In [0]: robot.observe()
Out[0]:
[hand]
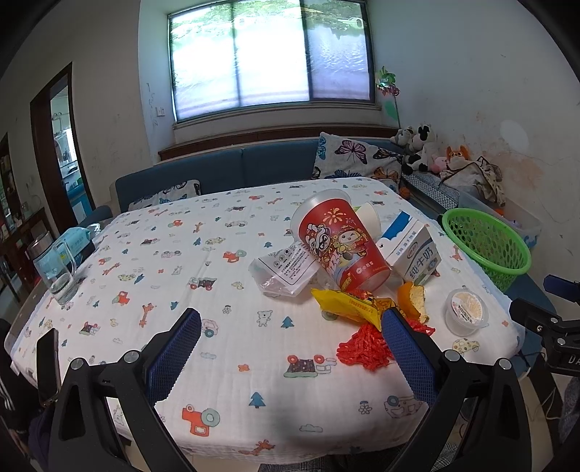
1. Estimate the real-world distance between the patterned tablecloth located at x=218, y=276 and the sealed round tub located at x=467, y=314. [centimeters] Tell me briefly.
Estimated: 38.1 cm.
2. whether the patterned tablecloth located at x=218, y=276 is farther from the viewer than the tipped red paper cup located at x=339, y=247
yes
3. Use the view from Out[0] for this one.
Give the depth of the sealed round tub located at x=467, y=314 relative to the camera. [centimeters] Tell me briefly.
The camera is 20.9 cm from the sealed round tub located at x=467, y=314.
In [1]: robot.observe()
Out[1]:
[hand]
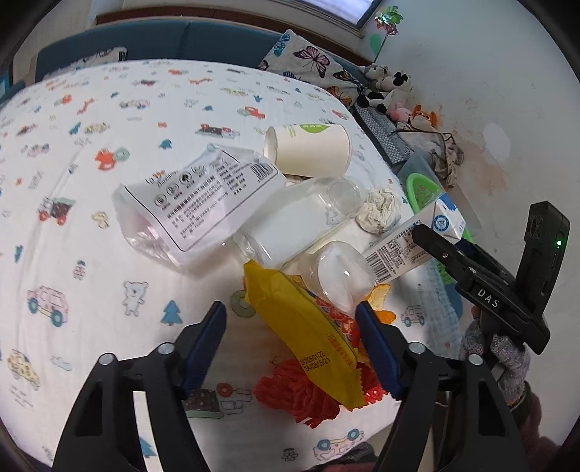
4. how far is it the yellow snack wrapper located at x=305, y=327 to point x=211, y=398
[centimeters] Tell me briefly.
About 9.1 cm, straight-line.
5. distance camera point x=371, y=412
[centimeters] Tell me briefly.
15.7 cm or so.
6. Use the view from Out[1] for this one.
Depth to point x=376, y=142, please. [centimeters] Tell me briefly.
I'd say 106.9 cm.
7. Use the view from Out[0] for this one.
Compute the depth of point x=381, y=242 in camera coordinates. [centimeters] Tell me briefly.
Around 25.7 cm.
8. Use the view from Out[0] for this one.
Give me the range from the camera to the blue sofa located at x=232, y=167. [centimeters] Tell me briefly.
I'd say 137.4 cm.
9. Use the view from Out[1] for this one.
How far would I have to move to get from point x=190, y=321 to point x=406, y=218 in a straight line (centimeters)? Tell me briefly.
Estimated: 33.1 cm.
